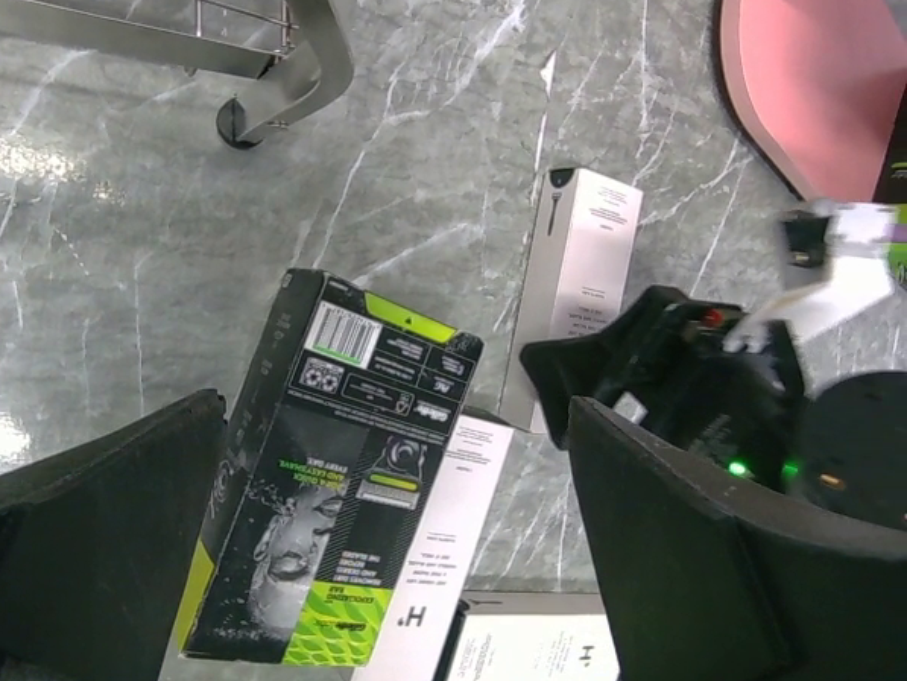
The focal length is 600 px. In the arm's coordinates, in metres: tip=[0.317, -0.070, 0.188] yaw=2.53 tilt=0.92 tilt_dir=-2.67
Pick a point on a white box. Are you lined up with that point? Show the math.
White box: pixel (523, 643)
Spot straight below the gripper: (230, 339)
Offset right in the picture ≈ 0.176 m
Offset up in the picture ≈ -0.206 m
Picture right, in the arm's axes = (cos(yaw), sin(yaw)) = (cos(2.53), sin(2.53)) = (-0.819, 0.574)
Picture up, in the arm's axes = (-sin(yaw), cos(yaw)) = (-0.574, -0.819)
Move = offset right × picture right + offset up × picture up = 0.176 × (-0.819, 0.574) + (-0.206) × (-0.574, -0.819) = (-0.026, 0.270) m
Goal = tip + move = (0.317, -0.070) + (-0.026, 0.270) = (0.291, 0.200) m
Length of the move = √((-0.026)² + 0.270²) = 0.271 m
Lined up (within 0.02 m)? 0.271 ≥ 0.02, so no
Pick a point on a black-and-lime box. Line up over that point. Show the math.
Black-and-lime box: pixel (354, 386)
Spot straight below the gripper: (230, 339)
Offset right in the picture ≈ 0.043 m
Offset up in the picture ≈ -0.018 m
Picture right, in the arm's axes = (cos(yaw), sin(yaw)) = (cos(2.53), sin(2.53)) = (-0.819, 0.574)
Picture up, in the arm's axes = (-sin(yaw), cos(yaw)) = (-0.574, -0.819)
Move = offset right × picture right + offset up × picture up = 0.043 × (-0.819, 0.574) + (-0.018) × (-0.574, -0.819) = (-0.025, 0.039) m
Goal = tip + move = (0.317, -0.070) + (-0.025, 0.039) = (0.292, -0.031) m
Length of the move = √((-0.025)² + 0.039²) = 0.046 m
Lined up already (within 0.02 m)? 0.046 ≥ 0.02, so no
